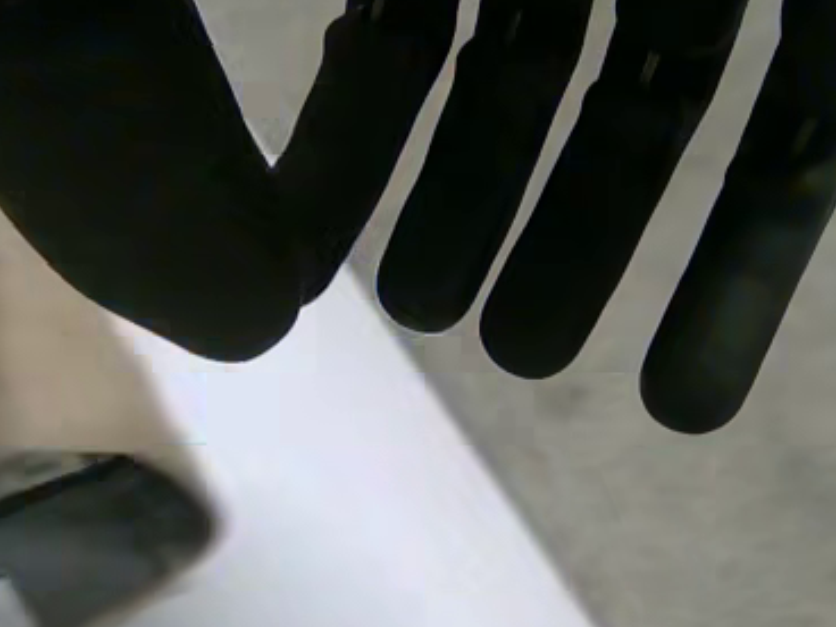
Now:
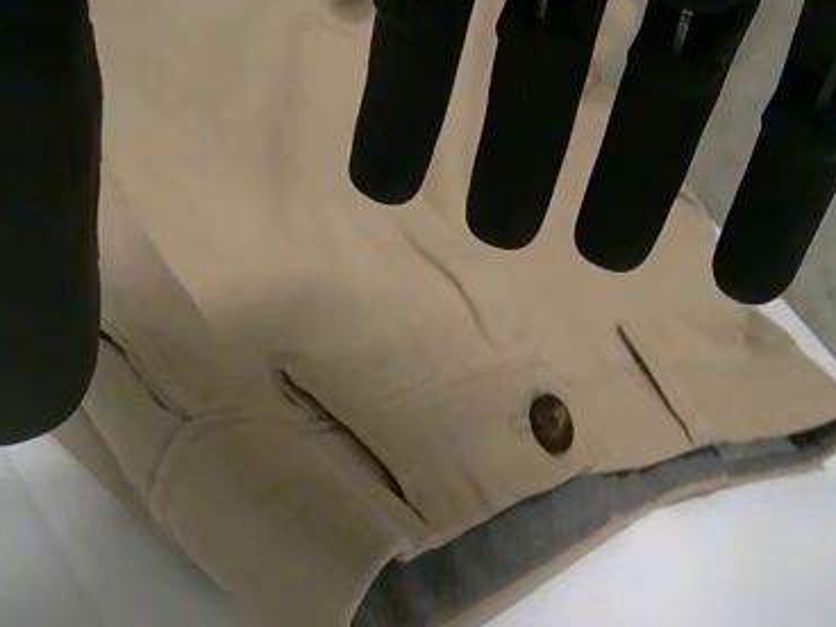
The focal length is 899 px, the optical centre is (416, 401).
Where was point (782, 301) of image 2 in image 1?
[465, 438]
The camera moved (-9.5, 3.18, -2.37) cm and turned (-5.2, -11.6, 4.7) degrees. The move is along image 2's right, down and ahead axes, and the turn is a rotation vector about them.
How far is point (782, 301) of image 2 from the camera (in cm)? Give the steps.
Same point in image 1: (465, 438)
Lens distortion: small
Corrected for the turn = (465, 438) rotated by (5.2, 11.6, -4.7) degrees = (652, 344)
Parallax in x = 652 − 782 = -130 px
Pixels from centre = 652 − 416 = 236 px
Depth = (focal length × move right − pixels from centre × move ahead) ÷ parallax = (899 × (-9.5) − 236 × (-2.37)) ÷ (-130) = (-8540.5 − (-559.32)) ÷ (-130) = -7981.18 ÷ (-130) = 61.4 cm
